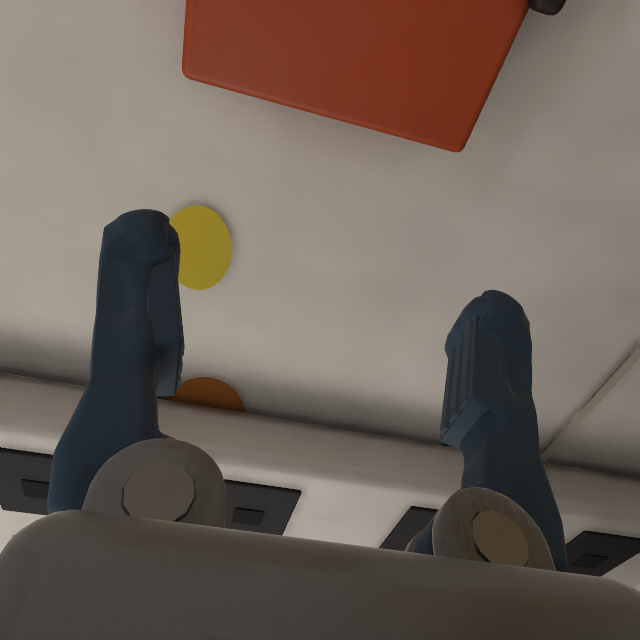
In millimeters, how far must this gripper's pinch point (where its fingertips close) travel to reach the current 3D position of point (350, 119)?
87

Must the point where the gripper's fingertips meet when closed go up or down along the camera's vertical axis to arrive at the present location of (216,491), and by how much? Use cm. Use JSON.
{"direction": "down", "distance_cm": 3.3}

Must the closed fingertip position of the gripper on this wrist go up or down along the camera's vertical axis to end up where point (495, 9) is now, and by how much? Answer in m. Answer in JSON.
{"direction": "up", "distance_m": 0.093}

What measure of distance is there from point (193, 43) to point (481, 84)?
0.102m

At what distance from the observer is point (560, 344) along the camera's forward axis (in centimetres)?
33.1

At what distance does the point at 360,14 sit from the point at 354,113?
0.103ft

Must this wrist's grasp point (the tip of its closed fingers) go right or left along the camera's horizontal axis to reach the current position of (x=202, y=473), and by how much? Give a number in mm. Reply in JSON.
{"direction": "left", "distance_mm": 18}

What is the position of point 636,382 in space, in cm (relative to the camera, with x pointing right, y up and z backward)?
(24.1, -4.8, -35.6)

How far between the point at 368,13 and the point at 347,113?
0.032 meters

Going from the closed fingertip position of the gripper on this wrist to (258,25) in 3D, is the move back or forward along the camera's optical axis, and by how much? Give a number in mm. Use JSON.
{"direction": "forward", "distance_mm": 34}

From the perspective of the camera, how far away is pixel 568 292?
0.988 ft

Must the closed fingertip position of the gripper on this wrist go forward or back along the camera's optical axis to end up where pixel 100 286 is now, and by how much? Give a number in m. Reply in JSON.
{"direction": "back", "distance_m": 0.032}

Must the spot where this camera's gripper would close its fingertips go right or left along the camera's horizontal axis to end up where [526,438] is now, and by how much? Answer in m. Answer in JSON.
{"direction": "right", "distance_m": 0.039}

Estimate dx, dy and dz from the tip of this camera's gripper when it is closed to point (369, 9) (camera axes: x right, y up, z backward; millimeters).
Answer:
(15, 93, -31)

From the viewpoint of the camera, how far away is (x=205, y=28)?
0.518 feet

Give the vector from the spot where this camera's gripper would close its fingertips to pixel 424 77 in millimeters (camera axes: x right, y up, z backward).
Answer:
(36, 77, -44)

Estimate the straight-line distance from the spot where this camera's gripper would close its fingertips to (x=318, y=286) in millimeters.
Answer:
177

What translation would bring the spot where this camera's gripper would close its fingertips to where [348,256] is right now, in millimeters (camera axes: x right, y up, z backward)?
(16, 29, -162)

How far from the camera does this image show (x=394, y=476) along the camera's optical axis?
0.366 m

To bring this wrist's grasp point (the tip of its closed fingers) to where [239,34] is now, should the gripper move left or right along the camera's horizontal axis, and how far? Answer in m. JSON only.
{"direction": "left", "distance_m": 0.028}
